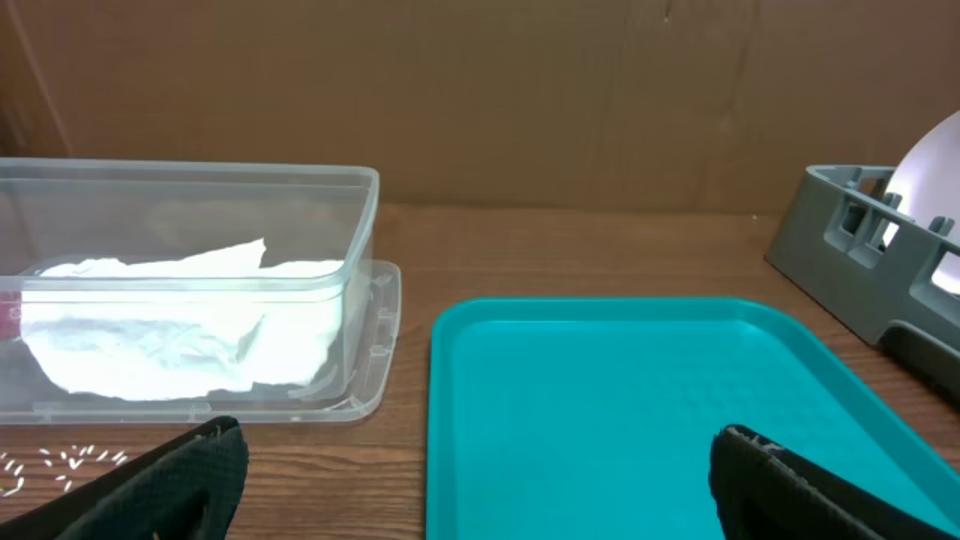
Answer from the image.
**Question:** how far sideways is the white napkin at (138, 345) from the tool tip
(in centimeters) Roughly is fine.
**Answer:** My estimate is 21 centimeters to the left.

